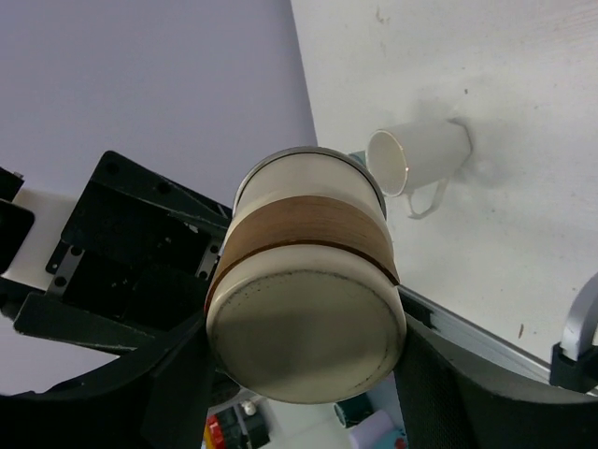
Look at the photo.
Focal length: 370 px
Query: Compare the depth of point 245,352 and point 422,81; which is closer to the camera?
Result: point 245,352
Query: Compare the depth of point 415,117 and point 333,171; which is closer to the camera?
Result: point 333,171
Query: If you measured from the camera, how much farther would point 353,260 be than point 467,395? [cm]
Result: 3.3 cm
